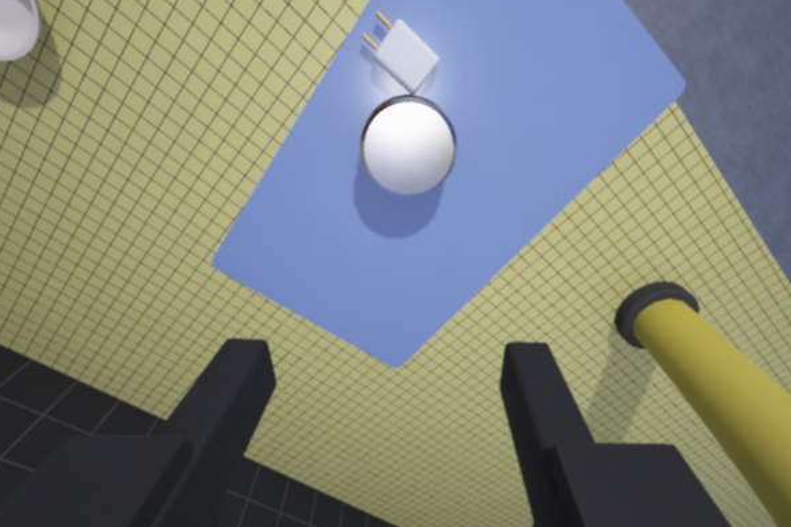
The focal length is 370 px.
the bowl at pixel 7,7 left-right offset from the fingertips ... Left 31.1 centimetres.
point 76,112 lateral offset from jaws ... Left 29.6 centimetres.
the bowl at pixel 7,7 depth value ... 28.6 centimetres.
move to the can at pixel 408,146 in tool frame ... Right 0.0 centimetres, up 2.5 centimetres and forward 24.5 centimetres.
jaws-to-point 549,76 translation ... Right 12.3 centimetres, up 7.9 centimetres and forward 28.3 centimetres.
